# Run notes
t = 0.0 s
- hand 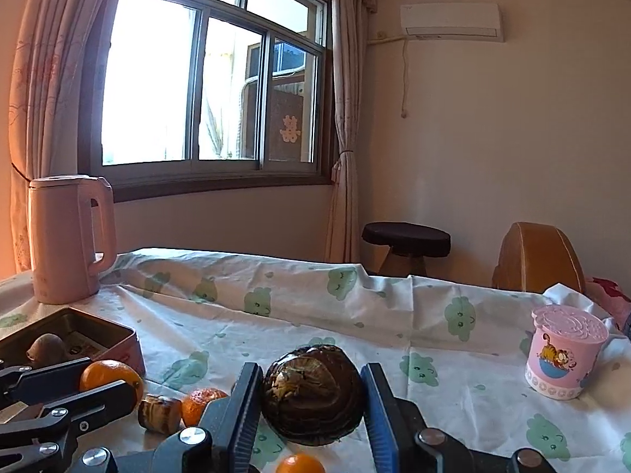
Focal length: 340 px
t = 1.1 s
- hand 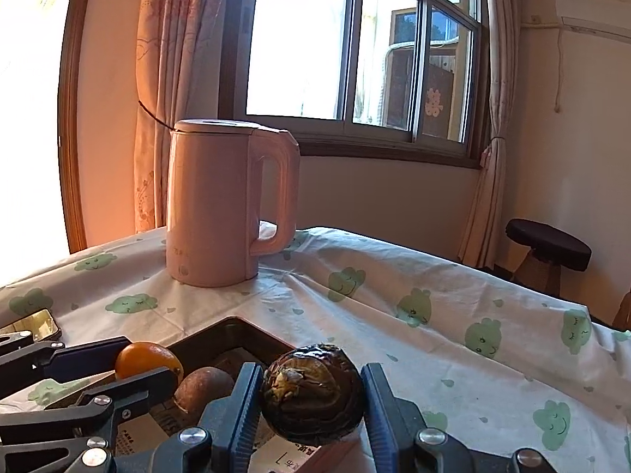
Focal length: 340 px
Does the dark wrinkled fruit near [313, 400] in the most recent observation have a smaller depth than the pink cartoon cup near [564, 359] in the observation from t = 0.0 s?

Yep.

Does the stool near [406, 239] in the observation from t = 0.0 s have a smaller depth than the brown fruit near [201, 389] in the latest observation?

Nope.

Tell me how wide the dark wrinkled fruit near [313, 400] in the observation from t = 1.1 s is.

Around 3.5 centimetres.

